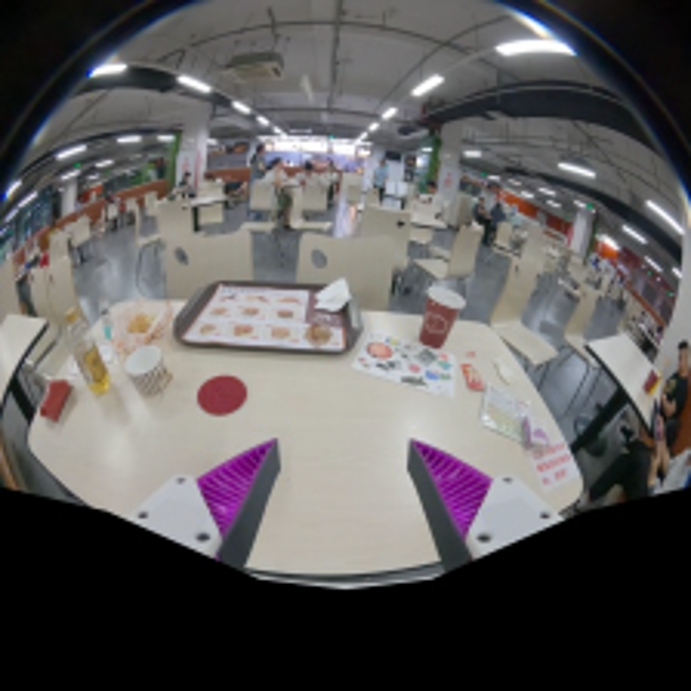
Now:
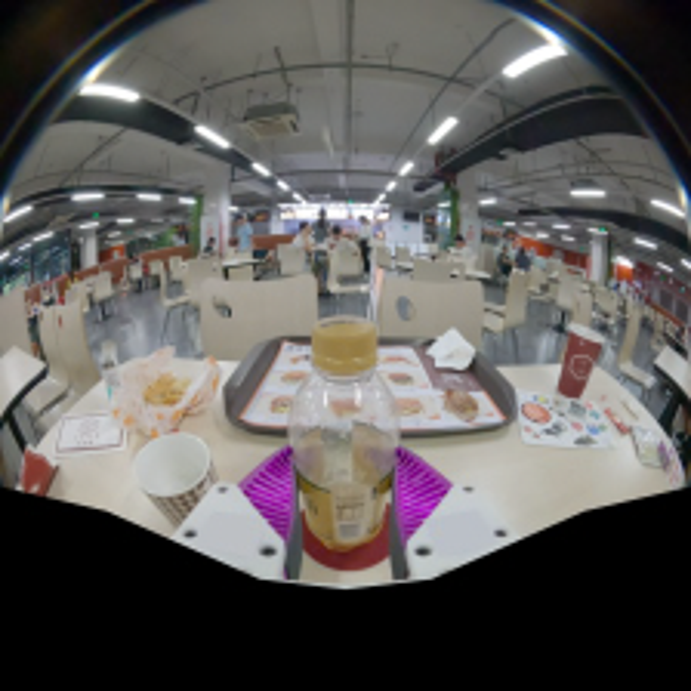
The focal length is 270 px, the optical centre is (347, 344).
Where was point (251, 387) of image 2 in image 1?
[191, 317]
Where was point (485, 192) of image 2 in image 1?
[471, 145]
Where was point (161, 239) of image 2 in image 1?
[139, 174]
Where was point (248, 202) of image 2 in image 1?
[227, 134]
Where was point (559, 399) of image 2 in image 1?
[413, 345]
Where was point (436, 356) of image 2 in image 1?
[321, 299]
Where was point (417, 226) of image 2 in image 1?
[399, 165]
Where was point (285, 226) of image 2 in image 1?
[262, 158]
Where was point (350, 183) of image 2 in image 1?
[332, 120]
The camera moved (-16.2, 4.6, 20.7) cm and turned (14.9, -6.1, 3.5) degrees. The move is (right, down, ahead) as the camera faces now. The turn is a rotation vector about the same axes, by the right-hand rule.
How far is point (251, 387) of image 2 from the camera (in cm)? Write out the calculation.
Same point in image 1: (191, 317)
Lens distortion: too large to triangulate
Estimated depth: about 38.5 cm
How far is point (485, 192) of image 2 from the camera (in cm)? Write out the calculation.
Same point in image 1: (471, 145)
Lens distortion: too large to triangulate
Estimated depth: about 581.2 cm
